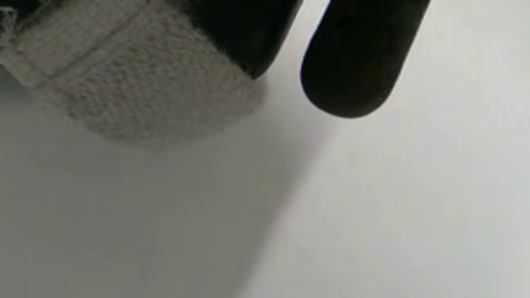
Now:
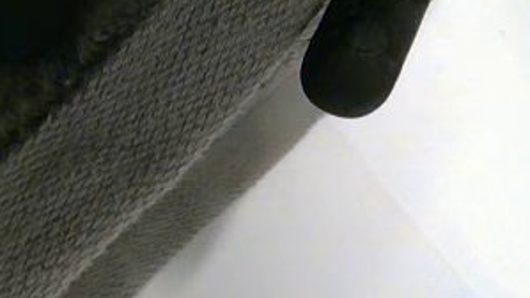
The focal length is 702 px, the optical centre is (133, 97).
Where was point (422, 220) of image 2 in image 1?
[352, 281]
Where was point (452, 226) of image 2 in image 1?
[396, 282]
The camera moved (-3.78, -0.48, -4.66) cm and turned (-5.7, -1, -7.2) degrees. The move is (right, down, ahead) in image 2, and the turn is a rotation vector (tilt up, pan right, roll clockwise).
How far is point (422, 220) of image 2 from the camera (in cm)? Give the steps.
Match in image 1: (352, 281)
Lens distortion: small
Corrected for the turn = (352, 281) rotated by (5.7, 1, 7.2) degrees = (340, 235)
Shift in x = 340 − 422 = -82 px
Pixels from centre = 340 − 133 = 207 px
Depth = (focal length × move right − pixels from centre × move ahead) / shift = (702 × (-3.78) − 207 × (-4.66)) / (-82) = (-2653.56 − (-964.62)) / (-82) = -1688.94 / (-82) = 20.6 cm
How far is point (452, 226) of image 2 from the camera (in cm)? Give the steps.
Match in image 1: (396, 282)
Lens distortion: small
Corrected for the turn = (396, 282) rotated by (5.7, 1, 7.2) degrees = (383, 242)
Shift in x = 383 − 452 = -69 px
Pixels from centre = 383 − 133 = 250 px
Depth = (focal length × move right − pixels from centre × move ahead) / shift = (702 × (-3.78) − 250 × (-4.66)) / (-69) = (-2653.56 − (-1165)) / (-69) = -1488.56 / (-69) = 21.6 cm
